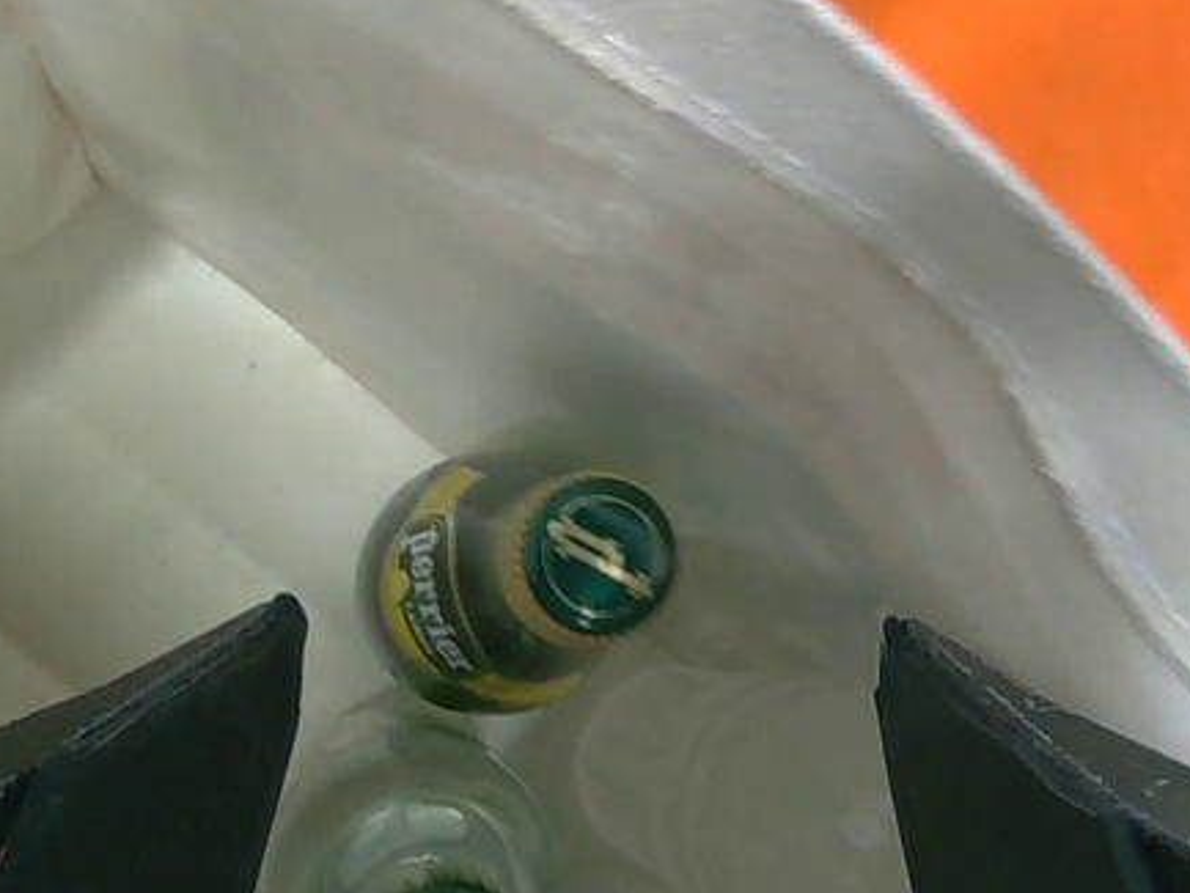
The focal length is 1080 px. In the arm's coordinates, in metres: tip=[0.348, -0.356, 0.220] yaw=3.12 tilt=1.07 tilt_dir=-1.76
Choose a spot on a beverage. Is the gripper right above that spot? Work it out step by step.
Beverage: pixel (405, 872)
Where the gripper would land: (557, 640)
Offset right in the picture ~ -0.020 m
Offset up in the picture ~ -0.038 m
Picture right, in the arm's axes = (cos(yaw), sin(yaw)) = (cos(3.12), sin(3.12)) = (-1.000, 0.022)
Picture up, in the arm's axes = (-sin(yaw), cos(yaw)) = (-0.022, -1.000)
Move = offset right * picture right + offset up * picture up = -0.020 * (-1.000, 0.022) + (-0.038) * (-0.022, -1.000) = (0.021, 0.038) m
Target = tip + move = (0.348, -0.356) + (0.021, 0.038) = (0.369, -0.318) m
Length of the move = sqrt(0.021**2 + 0.038**2) = 0.043 m
Lined up (within 0.02 m)? 0.043 >= 0.02, so no
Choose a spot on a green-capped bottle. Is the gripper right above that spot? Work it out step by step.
Green-capped bottle: pixel (509, 567)
Where the gripper would land: (557, 640)
Offset right in the picture ~ -0.007 m
Offset up in the picture ~ 0.012 m
Picture right, in the arm's axes = (cos(yaw), sin(yaw)) = (cos(3.12), sin(3.12)) = (-1.000, 0.022)
Picture up, in the arm's axes = (-sin(yaw), cos(yaw)) = (-0.022, -1.000)
Move = offset right * picture right + offset up * picture up = -0.007 * (-1.000, 0.022) + 0.012 * (-0.022, -1.000) = (0.007, -0.012) m
Target = tip + move = (0.348, -0.356) + (0.007, -0.012) = (0.355, -0.368) m
Length of the move = sqrt(0.007**2 + (-0.012)**2) = 0.014 m
Lined up (within 0.02 m)? 0.014 < 0.02, so yes
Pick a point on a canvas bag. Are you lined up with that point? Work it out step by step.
Canvas bag: pixel (191, 204)
Where the gripper would land: (557, 640)
Offset right in the picture ~ -0.077 m
Offset up in the picture ~ 0.123 m
Picture right, in the arm's axes = (cos(yaw), sin(yaw)) = (cos(3.12), sin(3.12)) = (-1.000, 0.022)
Picture up, in the arm's axes = (-sin(yaw), cos(yaw)) = (-0.022, -1.000)
Move = offset right * picture right + offset up * picture up = -0.077 * (-1.000, 0.022) + 0.123 * (-0.022, -1.000) = (0.074, -0.125) m
Target = tip + move = (0.348, -0.356) + (0.074, -0.125) = (0.422, -0.481) m
Length of the move = sqrt(0.074**2 + (-0.125)**2) = 0.145 m
Lined up (within 0.02 m)? 0.145 >= 0.02, so no
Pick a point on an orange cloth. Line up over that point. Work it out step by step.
Orange cloth: pixel (1125, 39)
Where the gripper would land: (557, 640)
Offset right in the picture ~ 0.243 m
Offset up in the picture ~ 0.235 m
Picture right, in the arm's axes = (cos(yaw), sin(yaw)) = (cos(3.12), sin(3.12)) = (-1.000, 0.022)
Picture up, in the arm's axes = (-sin(yaw), cos(yaw)) = (-0.022, -1.000)
Move = offset right * picture right + offset up * picture up = 0.243 * (-1.000, 0.022) + 0.235 * (-0.022, -1.000) = (-0.248, -0.230) m
Target = tip + move = (0.348, -0.356) + (-0.248, -0.230) = (0.100, -0.586) m
Length of the move = sqrt((-0.248)**2 + (-0.230)**2) = 0.338 m
Lined up before moving (within 0.02 m)? 0.338 >= 0.02, so no
